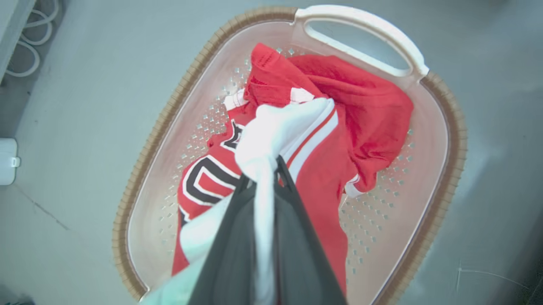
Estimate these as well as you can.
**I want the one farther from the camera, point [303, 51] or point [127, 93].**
point [127, 93]

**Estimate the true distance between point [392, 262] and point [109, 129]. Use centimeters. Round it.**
46 cm

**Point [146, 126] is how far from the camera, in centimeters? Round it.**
36 cm

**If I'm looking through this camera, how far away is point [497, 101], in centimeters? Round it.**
28 cm

